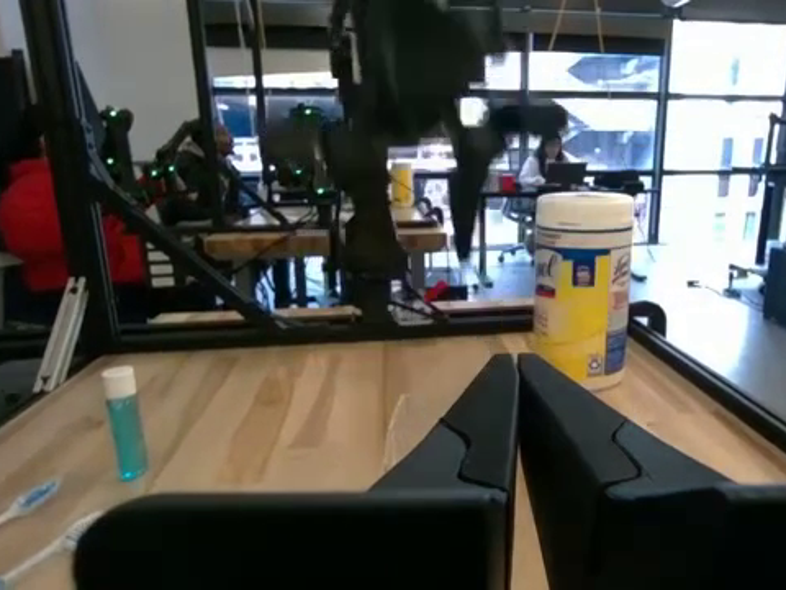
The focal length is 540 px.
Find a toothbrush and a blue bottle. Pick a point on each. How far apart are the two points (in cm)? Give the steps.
Toothbrush: at (30, 562), depth ≈ 34.1 cm
Blue bottle: at (118, 377), depth ≈ 42.1 cm
Difference across the image ≈ 10.6 cm
Depth difference = 42.1 - 34.1 = 8.0 cm
Straight-line distance = √(difference across the image² + depth difference²) = √(10.6² + 8.0²) = 13.3 cm
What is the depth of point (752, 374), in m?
2.629
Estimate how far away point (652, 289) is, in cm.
416.6
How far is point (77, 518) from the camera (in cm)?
38.5
